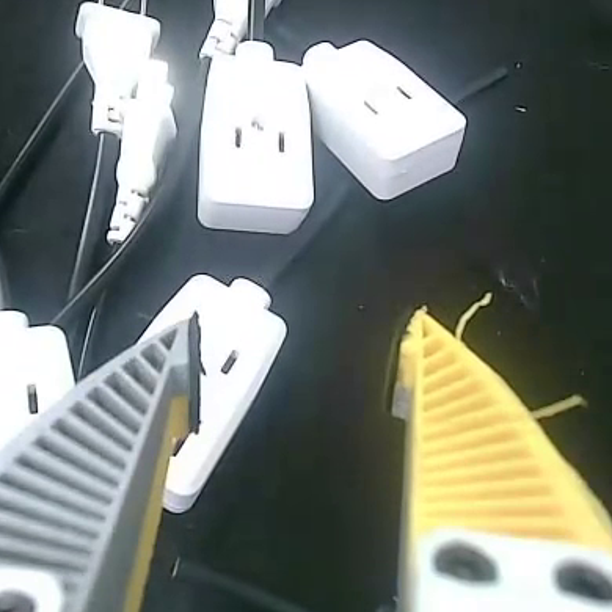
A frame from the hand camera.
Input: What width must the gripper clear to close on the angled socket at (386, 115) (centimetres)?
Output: 3.5 cm
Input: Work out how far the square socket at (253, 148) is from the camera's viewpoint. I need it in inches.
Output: 7.8 in
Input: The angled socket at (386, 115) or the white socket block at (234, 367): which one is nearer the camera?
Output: the white socket block
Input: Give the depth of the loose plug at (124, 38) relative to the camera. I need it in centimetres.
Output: 21.3 cm
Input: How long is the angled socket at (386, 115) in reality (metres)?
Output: 0.059 m
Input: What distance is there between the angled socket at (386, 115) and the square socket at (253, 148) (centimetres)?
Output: 4.1 cm
